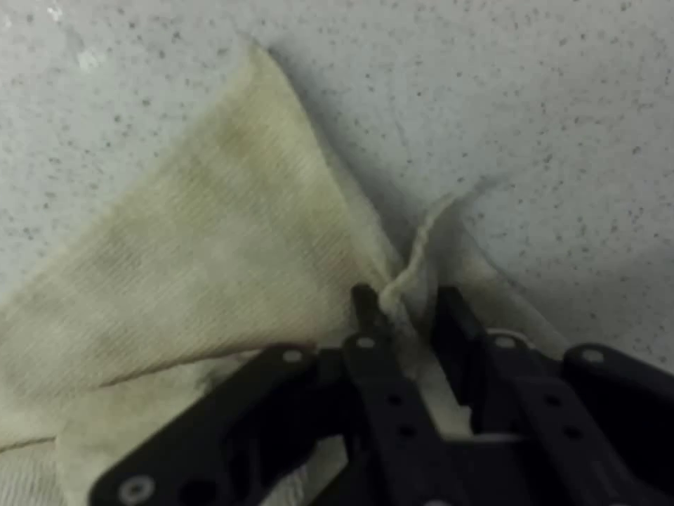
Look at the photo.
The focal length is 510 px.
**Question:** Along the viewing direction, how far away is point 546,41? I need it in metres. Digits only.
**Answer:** 0.160

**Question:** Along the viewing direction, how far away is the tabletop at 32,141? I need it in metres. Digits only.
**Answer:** 0.147

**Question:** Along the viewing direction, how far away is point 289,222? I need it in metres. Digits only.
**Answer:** 0.157

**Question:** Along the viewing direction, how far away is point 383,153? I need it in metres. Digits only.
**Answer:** 0.161

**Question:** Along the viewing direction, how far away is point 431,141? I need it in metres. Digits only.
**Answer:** 0.162

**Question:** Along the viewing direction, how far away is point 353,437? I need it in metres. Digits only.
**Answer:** 0.110

